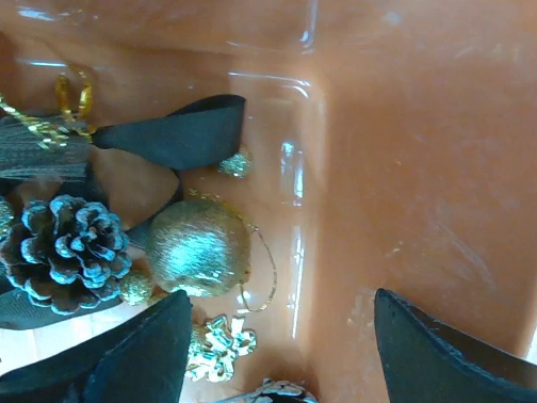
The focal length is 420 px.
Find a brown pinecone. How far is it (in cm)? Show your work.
Position in the image: (64, 254)
Endpoints: (34, 304), (104, 206)
Size in the image = √((104 - 34)² + (304 - 206)²) = 120 px
Physical size ≈ 4.0 cm
Depth = focal length · physical size / size in the image = 420 · 4.0 / 120 = 14.0 cm
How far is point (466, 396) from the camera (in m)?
0.076
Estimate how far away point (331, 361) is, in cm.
18.3
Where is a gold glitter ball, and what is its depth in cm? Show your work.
Position in the image: (237, 166)
Endpoints: (227, 174), (250, 156)
Size in the image = √((250 - 227)² + (174 - 156)²) = 29 px
Physical size ≈ 1.2 cm
Depth = focal length · physical size / size in the image = 420 · 1.2 / 29 = 17.4 cm
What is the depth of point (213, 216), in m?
0.145
